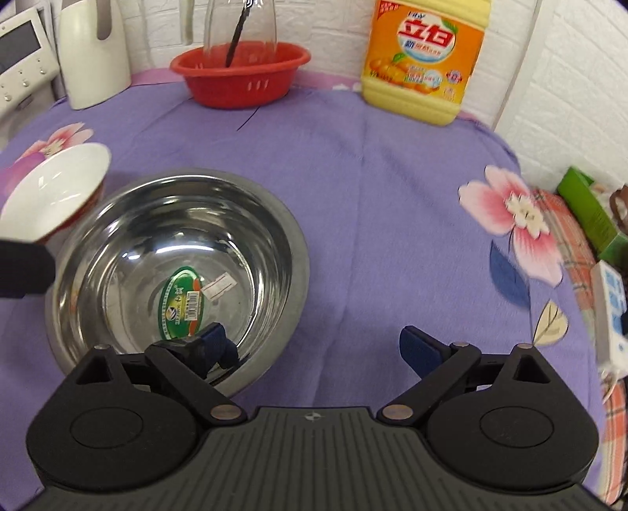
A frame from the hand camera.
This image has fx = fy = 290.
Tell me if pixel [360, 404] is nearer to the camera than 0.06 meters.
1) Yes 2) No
2)
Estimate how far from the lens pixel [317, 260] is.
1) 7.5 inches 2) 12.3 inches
1)
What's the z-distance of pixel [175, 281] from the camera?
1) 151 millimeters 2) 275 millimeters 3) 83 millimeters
1)
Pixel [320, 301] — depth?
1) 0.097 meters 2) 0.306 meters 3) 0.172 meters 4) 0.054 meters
3)
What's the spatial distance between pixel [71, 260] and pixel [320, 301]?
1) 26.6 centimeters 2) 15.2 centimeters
2)
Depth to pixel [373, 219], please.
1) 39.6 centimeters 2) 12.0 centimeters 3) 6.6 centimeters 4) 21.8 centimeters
4)
